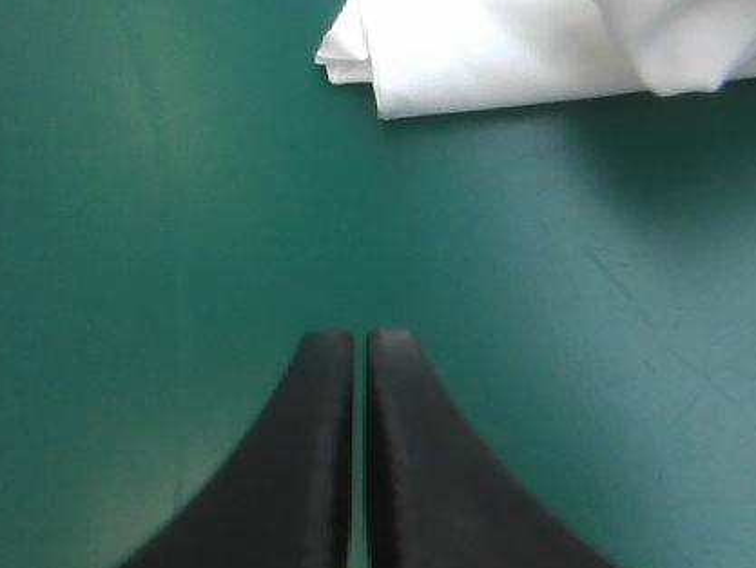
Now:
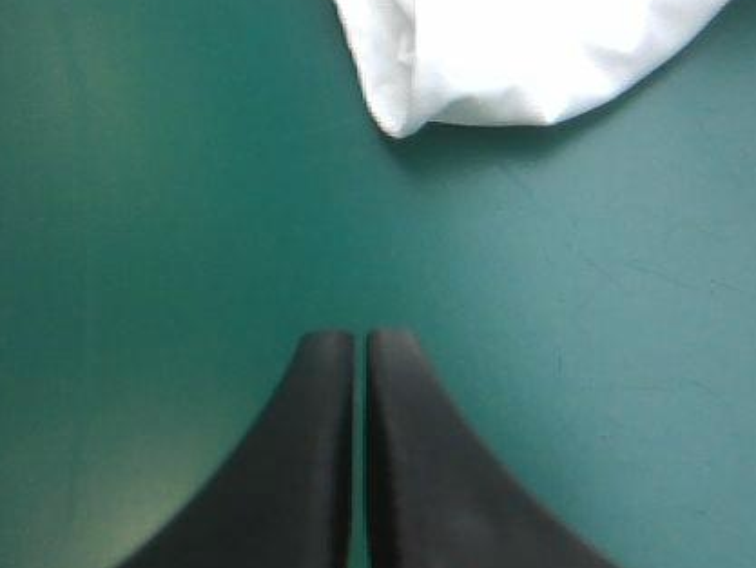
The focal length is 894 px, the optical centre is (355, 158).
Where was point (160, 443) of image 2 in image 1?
hidden
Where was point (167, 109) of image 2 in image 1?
[258, 199]
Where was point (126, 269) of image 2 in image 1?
[220, 362]
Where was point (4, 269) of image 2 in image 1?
[103, 358]
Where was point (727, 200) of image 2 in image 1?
out of view
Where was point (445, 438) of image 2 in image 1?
on the gripper
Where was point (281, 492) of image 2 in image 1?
on the gripper
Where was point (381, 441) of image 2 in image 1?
on the gripper
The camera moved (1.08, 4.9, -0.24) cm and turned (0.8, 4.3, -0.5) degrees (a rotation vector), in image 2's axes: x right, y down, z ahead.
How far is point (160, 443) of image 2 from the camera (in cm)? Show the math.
In image 1: hidden, so can't triangulate
Estimated depth ≈ 38.9 cm
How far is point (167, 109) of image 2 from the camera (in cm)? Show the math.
In image 1: (258, 199)
Lens distortion: small
With the camera's turn undone = (258, 199) rotated by (-0.8, -4.3, 0.5) degrees = (189, 211)
Disparity in y = 211 − 109 = 102 px
Pixels from centre = 211 − 158 = 53 px
Depth = (focal length × move down − pixels from centre × move ahead) ÷ disparity = (894 × 4.9 − 53 × (-0.24)) ÷ 102 = (4380.6 − (-12.72)) ÷ 102 = 4393.32 ÷ 102 = 43.1 cm
